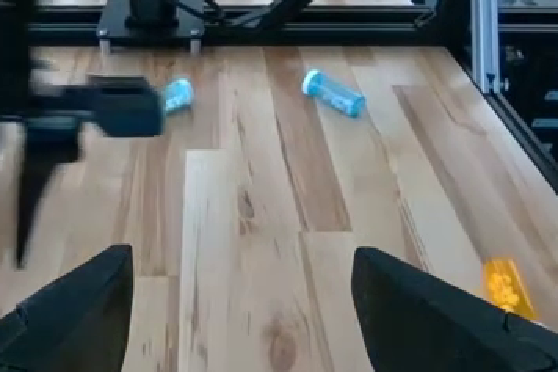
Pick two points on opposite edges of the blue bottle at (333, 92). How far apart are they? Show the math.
True size ≈ 6.7 cm
Edges: (304, 78), (363, 108)
Size in the image = √((363 - 304)² + (108 - 78)²) = 66 px
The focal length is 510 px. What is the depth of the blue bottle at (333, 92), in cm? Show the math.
Depth = focal length · true size / size in the image = 510 · 6.7 / 66 = 51.8 cm
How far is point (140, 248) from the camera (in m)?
0.380
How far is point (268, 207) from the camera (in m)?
0.412
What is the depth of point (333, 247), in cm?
38.1
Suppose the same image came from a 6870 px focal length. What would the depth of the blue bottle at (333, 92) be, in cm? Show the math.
Depth = focal length · true size / size in the image = 6870 · 6.7 / 66 = 697.4 cm
